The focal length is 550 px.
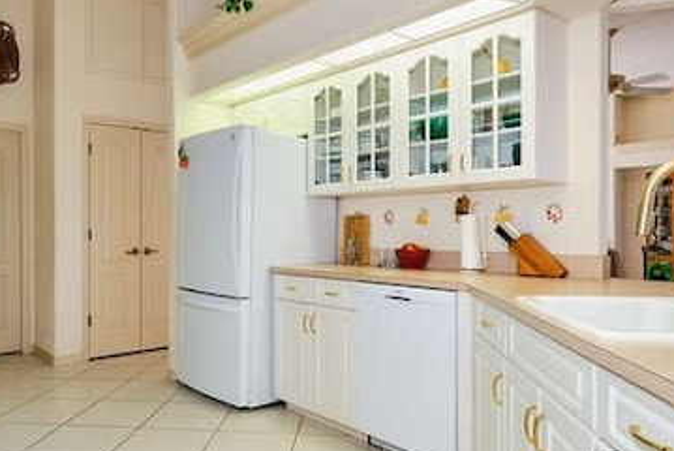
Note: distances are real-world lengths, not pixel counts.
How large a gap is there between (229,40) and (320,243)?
145cm

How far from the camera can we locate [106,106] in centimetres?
460

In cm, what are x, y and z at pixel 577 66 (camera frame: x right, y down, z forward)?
(108, -72, 261)

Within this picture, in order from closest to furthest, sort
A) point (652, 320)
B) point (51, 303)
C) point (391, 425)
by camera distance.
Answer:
point (652, 320), point (391, 425), point (51, 303)

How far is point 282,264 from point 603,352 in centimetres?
244

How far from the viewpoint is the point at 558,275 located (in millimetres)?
2573

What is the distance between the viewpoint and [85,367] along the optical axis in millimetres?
4246

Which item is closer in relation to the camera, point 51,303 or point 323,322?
point 323,322

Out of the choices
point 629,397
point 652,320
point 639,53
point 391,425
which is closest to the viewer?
point 629,397

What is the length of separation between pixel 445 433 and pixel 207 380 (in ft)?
5.49

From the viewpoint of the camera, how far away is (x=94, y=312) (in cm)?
450

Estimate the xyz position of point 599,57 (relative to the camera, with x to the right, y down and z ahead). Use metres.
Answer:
(1.16, -0.74, 2.56)

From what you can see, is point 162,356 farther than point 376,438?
Yes

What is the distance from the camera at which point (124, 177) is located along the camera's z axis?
474 cm

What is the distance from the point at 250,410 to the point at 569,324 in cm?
235

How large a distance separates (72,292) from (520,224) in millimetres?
3500

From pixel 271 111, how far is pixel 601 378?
3227 millimetres

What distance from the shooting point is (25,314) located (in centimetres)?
467

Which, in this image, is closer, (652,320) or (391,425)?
(652,320)

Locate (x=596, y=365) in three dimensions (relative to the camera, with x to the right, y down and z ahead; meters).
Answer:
(0.53, 0.29, 1.16)

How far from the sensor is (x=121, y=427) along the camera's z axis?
296 cm

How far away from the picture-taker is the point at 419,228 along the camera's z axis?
329cm

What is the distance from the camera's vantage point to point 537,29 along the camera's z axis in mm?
2483
